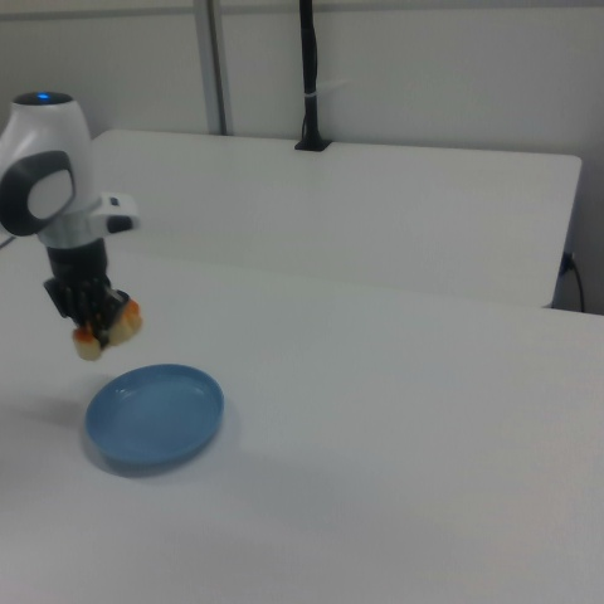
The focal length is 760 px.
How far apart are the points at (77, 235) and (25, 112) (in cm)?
16.1
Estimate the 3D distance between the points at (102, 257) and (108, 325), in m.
0.096
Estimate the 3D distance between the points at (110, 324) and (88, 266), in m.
0.092
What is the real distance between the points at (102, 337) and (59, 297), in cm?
8.1
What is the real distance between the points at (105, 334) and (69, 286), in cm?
8.5
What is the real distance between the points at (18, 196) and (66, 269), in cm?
17.2
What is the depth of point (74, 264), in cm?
95.7
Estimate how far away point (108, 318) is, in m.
1.010
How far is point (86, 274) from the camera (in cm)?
96.9
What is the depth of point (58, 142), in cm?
85.6
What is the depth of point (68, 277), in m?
0.969
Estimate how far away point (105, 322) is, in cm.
101.9
